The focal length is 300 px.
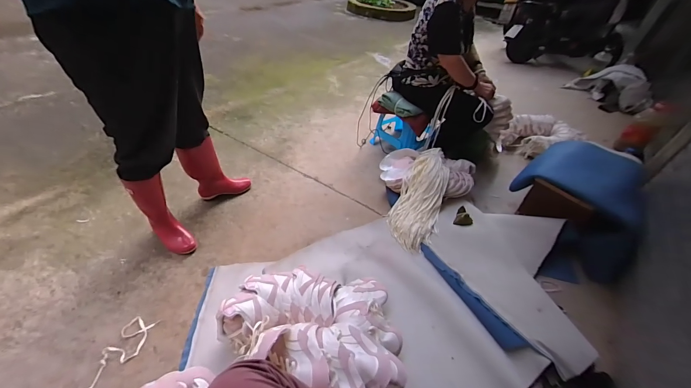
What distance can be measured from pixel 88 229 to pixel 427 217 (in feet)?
4.683

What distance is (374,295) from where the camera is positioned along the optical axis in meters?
0.981

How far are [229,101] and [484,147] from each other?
1818 millimetres

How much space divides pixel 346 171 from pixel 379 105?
43.9 centimetres

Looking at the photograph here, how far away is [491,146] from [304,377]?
1.711m

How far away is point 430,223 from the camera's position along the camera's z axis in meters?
1.351

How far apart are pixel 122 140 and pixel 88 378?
2.191 feet

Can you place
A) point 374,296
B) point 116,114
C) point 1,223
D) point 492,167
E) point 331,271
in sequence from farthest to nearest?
point 492,167, point 1,223, point 331,271, point 374,296, point 116,114

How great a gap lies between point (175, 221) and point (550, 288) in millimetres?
1481

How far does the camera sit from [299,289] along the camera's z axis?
0.928m

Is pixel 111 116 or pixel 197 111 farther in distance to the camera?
pixel 197 111

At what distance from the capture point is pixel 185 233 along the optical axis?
1.180 m

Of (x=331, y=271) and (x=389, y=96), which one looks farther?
(x=389, y=96)

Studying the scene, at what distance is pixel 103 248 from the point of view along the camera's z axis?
117.1 cm

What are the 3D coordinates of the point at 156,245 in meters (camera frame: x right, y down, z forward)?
(-0.742, 0.204, 1.194)

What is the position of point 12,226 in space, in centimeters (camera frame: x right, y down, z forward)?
(-135.1, 13.3, 123.9)

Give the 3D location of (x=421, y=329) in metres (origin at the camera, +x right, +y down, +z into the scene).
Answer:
(0.267, 0.472, 1.053)

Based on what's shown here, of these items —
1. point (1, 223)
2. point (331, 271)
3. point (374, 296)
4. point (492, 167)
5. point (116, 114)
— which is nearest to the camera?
point (116, 114)

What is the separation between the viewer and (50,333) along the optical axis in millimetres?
935

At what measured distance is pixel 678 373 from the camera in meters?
0.695

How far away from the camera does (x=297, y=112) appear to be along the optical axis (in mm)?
2256

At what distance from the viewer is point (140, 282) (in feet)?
3.517
